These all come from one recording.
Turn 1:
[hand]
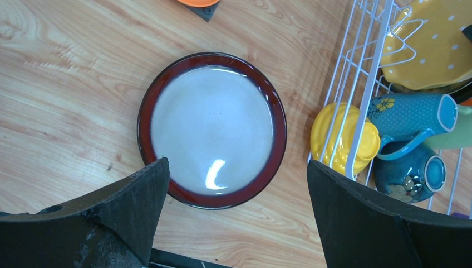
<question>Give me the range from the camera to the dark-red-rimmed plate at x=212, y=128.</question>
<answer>324 millimeters</answer>
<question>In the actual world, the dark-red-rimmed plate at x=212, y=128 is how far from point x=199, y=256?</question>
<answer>171 millimeters</answer>
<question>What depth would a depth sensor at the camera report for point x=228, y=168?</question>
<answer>332 millimeters</answer>
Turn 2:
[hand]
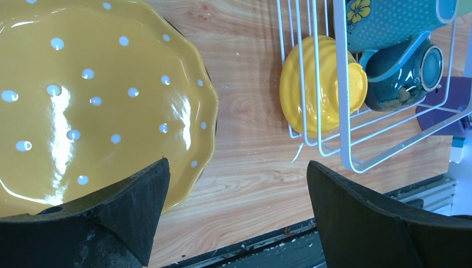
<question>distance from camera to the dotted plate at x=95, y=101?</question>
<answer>191 millimeters</answer>
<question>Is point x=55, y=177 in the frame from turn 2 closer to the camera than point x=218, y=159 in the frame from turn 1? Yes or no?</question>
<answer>yes</answer>
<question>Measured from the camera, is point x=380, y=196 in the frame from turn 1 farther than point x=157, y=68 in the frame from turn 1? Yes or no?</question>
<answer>no</answer>
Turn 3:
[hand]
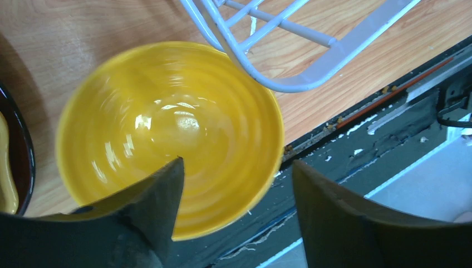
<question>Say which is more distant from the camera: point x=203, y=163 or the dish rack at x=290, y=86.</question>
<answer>point x=203, y=163</answer>
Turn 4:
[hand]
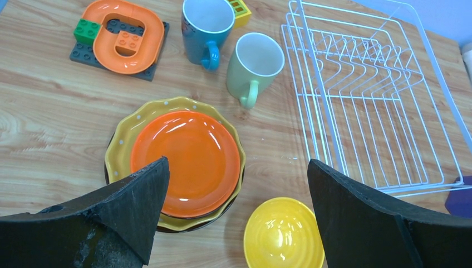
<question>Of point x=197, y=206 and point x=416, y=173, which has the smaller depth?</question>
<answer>point x=197, y=206</answer>
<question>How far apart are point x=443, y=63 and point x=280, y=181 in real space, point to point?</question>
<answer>662 millimeters</answer>
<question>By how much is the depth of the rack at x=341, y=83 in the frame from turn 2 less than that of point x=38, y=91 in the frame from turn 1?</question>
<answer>53 millimeters</answer>
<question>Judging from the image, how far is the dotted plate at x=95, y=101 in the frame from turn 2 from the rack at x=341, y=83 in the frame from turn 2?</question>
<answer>203 millimeters</answer>
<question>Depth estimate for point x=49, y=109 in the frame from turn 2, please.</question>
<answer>177 millimeters</answer>
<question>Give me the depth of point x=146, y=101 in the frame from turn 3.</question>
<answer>163 millimeters</answer>
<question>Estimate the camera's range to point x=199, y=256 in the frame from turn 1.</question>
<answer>320 millimeters</answer>
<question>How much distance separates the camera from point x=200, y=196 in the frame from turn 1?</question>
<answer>310 millimeters</answer>
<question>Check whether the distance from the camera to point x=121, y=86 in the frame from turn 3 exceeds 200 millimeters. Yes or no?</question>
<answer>no</answer>
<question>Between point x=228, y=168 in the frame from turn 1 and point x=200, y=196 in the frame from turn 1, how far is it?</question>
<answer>53 millimeters</answer>
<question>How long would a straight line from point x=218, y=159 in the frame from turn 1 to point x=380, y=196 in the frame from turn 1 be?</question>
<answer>251 millimeters</answer>
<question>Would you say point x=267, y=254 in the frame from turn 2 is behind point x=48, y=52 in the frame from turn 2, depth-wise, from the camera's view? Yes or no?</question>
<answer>yes</answer>
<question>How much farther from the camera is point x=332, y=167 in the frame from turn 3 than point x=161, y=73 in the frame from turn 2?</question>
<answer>63 millimeters</answer>
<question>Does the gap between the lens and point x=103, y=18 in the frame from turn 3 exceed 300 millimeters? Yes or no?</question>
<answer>no</answer>
